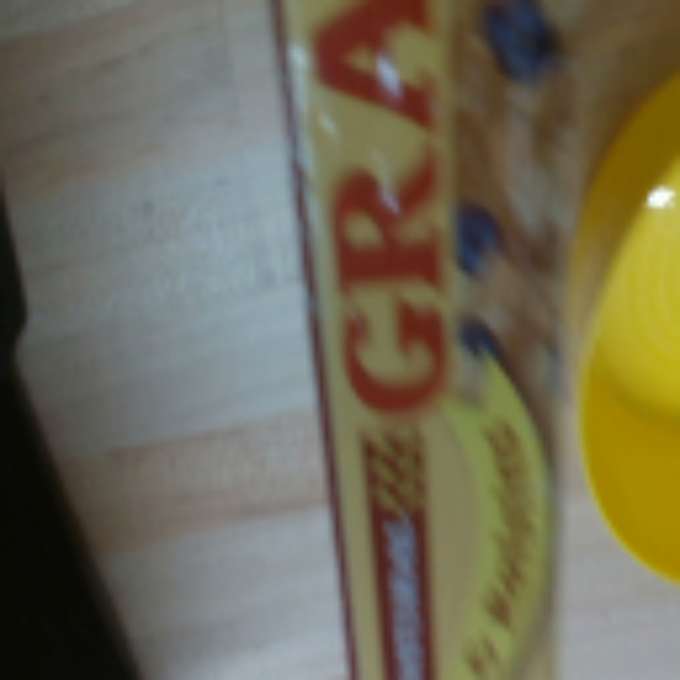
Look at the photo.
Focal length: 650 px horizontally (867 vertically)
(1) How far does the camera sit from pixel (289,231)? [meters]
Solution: about 0.202 m
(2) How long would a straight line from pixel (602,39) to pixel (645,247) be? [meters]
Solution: about 0.053 m
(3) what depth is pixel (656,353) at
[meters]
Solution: about 0.225 m
